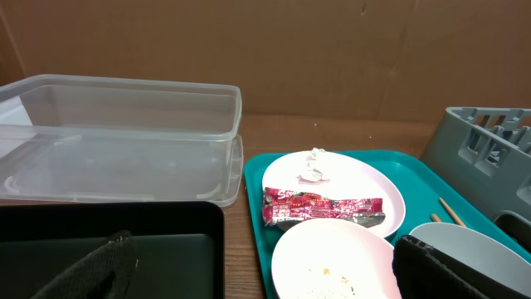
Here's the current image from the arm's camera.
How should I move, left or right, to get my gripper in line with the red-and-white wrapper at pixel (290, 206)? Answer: In the photo, the red-and-white wrapper is found to the right of the gripper.
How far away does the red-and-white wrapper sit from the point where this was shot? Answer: Seen from the camera, the red-and-white wrapper lies at a depth of 29.3 cm.
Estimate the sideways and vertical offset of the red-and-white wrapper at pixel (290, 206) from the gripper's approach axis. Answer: The sideways and vertical offset from the gripper's axis to the red-and-white wrapper at pixel (290, 206) is 2.7 cm to the right and 11.1 cm down.
